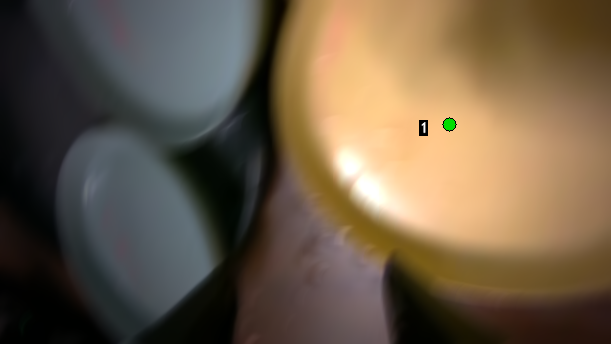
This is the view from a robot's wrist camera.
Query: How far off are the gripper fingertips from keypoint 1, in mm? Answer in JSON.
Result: {"value_mm": 104}
